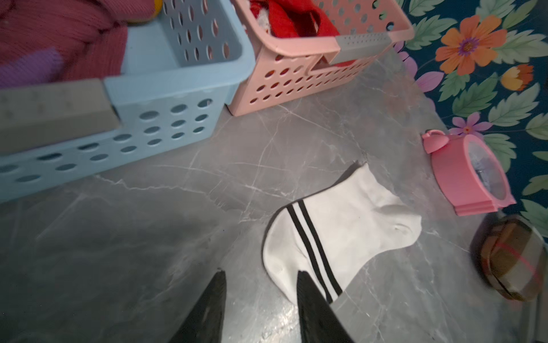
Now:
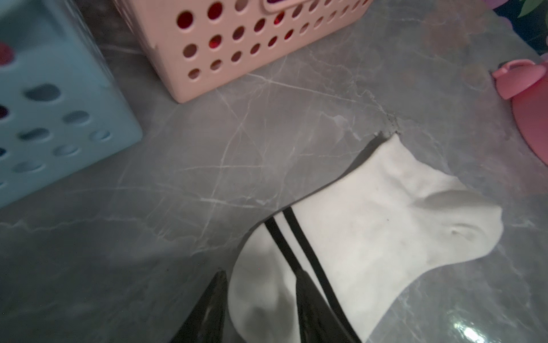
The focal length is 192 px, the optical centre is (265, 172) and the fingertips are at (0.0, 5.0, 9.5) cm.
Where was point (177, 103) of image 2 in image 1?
[232, 115]
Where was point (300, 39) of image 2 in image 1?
[314, 89]
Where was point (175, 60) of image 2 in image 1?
[251, 91]
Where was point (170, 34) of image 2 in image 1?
[259, 78]
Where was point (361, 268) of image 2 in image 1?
[343, 245]
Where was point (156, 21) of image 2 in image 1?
[258, 73]
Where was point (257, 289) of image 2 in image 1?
[282, 250]
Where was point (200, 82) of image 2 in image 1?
[253, 105]
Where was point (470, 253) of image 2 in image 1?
[404, 243]
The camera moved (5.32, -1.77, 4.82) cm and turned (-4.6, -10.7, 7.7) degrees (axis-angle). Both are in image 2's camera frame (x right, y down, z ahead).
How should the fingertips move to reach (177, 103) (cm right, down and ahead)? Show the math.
Match in image 1: (232, 115)
Lens distortion: small
With the camera's turn undone = (232, 115) rotated by (4.6, 10.7, -7.7) degrees = (259, 102)
Shift in x = 259 − 177 = 82 px
Pixels from centre = 259 − 265 = -6 px
Depth = (focal length × move right − pixels from centre × move ahead) / shift = (192 × 5.32 − (-6) × 4.82) / 82 = (1021.44 − (-28.92)) / 82 = 1050.36 / 82 = 12.8 cm
Right of the camera ≈ -5.8 cm
Down from the camera ≈ -4.3 cm
From the fingertips = (right, down, depth) − fingertips = (-5.8, -4.3, 12.8) − (0.0, 5.0, 9.5) = (-5.8, -9.3, 3.3) cm
Would the fingertips close on that exact spot? no
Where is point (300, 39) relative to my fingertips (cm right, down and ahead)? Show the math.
Match in image 1: (314, 89)
Lens distortion: small
With the camera's turn undone = (314, 89) rotated by (4.6, 10.7, -7.7) degrees = (343, 55)
Shift in x = 343 − 300 = 43 px
Pixels from centre = 343 − 265 = 78 px
Depth = (focal length × move right − pixels from centre × move ahead) / shift = (192 × 5.32 − 78 × 4.82) / 43 = (1021.44 − 375.96) / 43 = 645.48 / 43 = 15.0 cm
Right of the camera ≈ 2.8 cm
Down from the camera ≈ -9.8 cm
From the fingertips = (right, down, depth) − fingertips = (2.8, -9.8, 15.0) − (0.0, 5.0, 9.5) = (2.8, -14.8, 5.5) cm
Would the fingertips close on that exact spot? no
